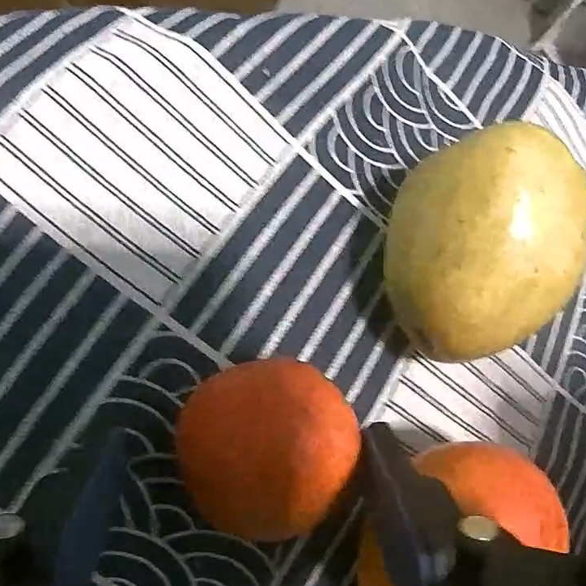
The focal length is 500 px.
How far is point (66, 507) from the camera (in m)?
0.078
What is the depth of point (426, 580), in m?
0.067
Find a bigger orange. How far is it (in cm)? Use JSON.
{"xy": [491, 481], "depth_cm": 10.5}
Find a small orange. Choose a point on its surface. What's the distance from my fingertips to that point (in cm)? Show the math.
Where the fingertips would meet: at (237, 430), depth ≈ 13.1 cm
Small orange: at (266, 436), depth ≈ 10.2 cm
Ahead = object depth - fingertip depth = 10.2 - 13.1 = -2.9 cm
Right of the fingertips ≈ 0.6 cm
Down from the fingertips ≈ -0.6 cm
Distance = sqrt(ahead^2 + right^2 + down^2) = sqrt((-2.9)^2 + 0.6^2 + (-0.6)^2) = 3.0 cm
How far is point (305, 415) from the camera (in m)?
0.105
